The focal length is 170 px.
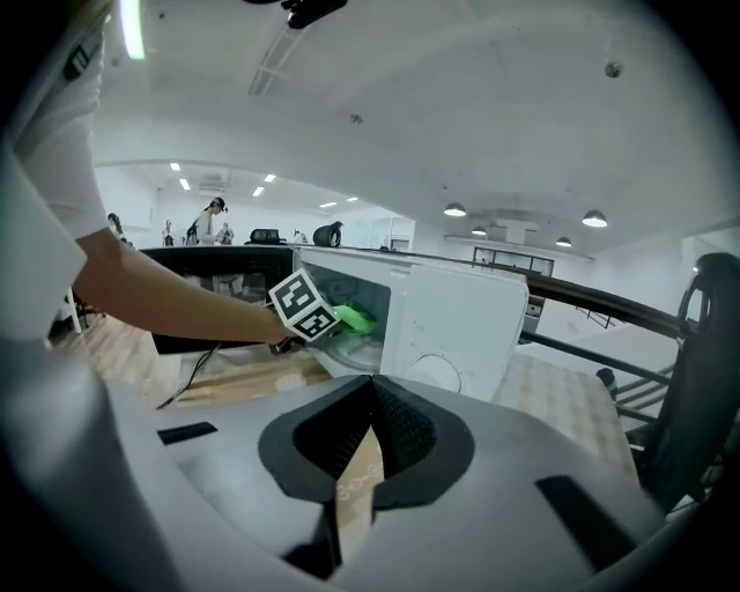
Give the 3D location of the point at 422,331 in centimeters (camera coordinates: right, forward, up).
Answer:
(4.1, 13.8, -3.3)

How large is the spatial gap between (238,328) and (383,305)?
39.4 centimetres

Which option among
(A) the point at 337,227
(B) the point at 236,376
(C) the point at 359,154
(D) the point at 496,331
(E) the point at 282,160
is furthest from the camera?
(C) the point at 359,154

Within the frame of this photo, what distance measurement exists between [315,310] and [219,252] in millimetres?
272

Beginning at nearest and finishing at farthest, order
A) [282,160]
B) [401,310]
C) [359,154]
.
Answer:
1. [401,310]
2. [282,160]
3. [359,154]

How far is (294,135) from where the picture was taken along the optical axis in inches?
91.76

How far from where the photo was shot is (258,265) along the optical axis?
35.7cm

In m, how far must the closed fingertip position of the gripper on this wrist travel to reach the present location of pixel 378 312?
0.444

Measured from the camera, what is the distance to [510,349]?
122mm

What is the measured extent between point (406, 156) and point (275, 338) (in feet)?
15.432

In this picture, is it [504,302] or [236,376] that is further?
[236,376]

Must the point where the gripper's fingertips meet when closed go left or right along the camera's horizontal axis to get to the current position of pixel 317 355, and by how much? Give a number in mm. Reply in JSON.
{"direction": "left", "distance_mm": 116}

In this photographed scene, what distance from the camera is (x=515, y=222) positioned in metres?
4.678

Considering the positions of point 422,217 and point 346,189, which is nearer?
point 346,189

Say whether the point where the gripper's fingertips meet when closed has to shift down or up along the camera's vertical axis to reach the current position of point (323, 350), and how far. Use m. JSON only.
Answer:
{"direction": "down", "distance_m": 0.076}

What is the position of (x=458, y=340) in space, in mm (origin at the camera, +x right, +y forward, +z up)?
(68, 127, -40)

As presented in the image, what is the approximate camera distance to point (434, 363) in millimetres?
131

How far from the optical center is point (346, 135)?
282.4cm

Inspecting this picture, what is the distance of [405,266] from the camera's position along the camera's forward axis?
0.602 ft

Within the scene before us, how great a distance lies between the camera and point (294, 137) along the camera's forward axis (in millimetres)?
2342

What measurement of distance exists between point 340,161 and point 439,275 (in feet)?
13.450

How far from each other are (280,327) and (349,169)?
4.140 metres

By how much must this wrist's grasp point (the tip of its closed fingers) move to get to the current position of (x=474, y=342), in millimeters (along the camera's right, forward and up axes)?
(89, 19, 11)

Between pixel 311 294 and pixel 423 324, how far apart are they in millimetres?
165

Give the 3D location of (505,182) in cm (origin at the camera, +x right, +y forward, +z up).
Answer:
(357.2, 353.3, 289.5)

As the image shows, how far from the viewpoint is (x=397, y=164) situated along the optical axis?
3870 mm

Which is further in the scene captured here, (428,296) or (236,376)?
(236,376)
